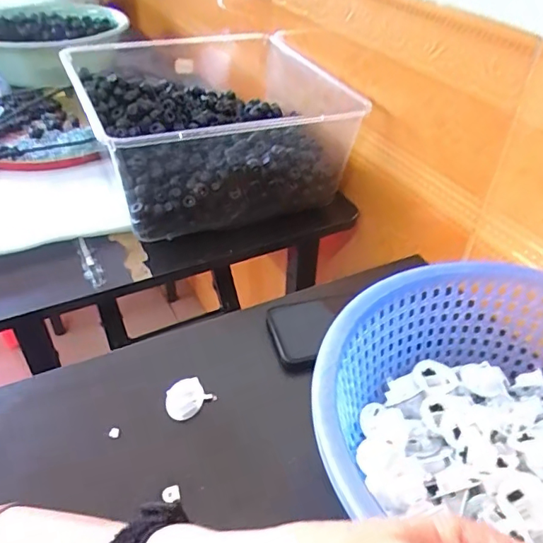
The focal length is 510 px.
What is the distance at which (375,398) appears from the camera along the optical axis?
1.391 ft

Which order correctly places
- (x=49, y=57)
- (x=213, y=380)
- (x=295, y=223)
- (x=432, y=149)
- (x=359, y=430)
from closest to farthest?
(x=359, y=430) → (x=213, y=380) → (x=432, y=149) → (x=295, y=223) → (x=49, y=57)

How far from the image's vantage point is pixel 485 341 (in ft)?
1.449

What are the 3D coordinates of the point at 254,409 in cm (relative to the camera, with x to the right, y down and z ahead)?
(-1.5, 12.2, 44.7)

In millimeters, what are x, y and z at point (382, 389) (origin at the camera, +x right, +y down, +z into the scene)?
(94, 100, 427)

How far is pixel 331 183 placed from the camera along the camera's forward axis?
63.7 cm

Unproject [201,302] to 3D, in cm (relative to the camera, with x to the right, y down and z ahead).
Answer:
(-10.4, 4.7, 75.4)

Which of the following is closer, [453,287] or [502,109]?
[453,287]

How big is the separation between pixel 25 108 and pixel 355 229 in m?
0.542

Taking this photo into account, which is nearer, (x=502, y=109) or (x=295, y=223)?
(x=502, y=109)

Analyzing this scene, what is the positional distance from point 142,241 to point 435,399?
35.6 centimetres

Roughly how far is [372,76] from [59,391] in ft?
1.584

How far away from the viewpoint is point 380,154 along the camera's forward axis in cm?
62.1

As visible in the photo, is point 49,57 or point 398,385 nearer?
point 398,385

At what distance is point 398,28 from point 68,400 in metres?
0.482

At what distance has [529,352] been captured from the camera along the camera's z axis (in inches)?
17.02

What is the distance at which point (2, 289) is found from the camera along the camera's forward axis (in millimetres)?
544

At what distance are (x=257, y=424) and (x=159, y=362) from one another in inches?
4.03

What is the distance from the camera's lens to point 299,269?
0.687m

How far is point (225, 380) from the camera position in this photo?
443 millimetres

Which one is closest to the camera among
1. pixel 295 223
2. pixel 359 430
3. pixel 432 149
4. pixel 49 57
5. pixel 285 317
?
pixel 359 430

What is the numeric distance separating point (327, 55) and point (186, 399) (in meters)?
0.517

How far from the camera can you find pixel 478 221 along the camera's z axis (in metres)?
0.509
